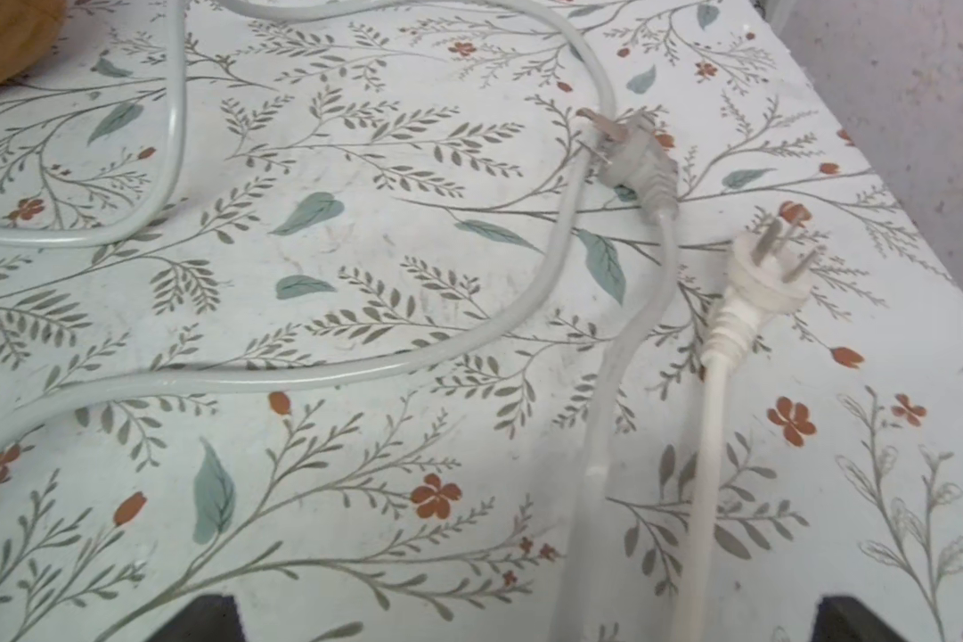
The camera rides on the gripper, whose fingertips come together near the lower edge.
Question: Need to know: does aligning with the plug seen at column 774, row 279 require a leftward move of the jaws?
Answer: no

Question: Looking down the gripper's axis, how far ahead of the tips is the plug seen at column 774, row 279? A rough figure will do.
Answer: Roughly 13cm.

